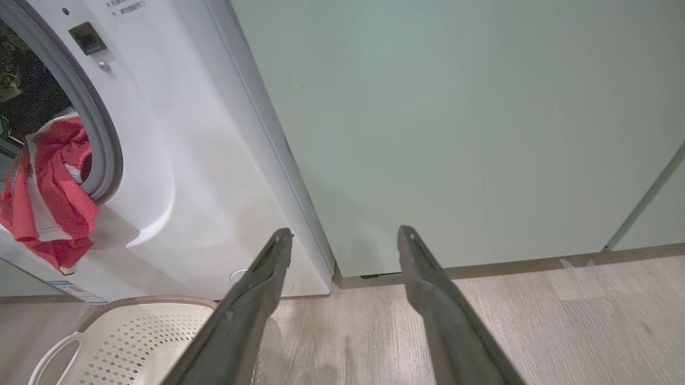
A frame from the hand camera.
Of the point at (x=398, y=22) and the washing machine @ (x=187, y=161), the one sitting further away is the washing machine @ (x=187, y=161).
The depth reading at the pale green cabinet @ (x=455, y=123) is 9 inches.
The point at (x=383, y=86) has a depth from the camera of 9 inches.
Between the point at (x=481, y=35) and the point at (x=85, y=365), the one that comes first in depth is the point at (x=481, y=35).
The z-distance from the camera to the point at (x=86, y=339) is 17 inches.
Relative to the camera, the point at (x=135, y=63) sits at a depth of 8 inches.
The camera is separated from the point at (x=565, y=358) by 15 inches.
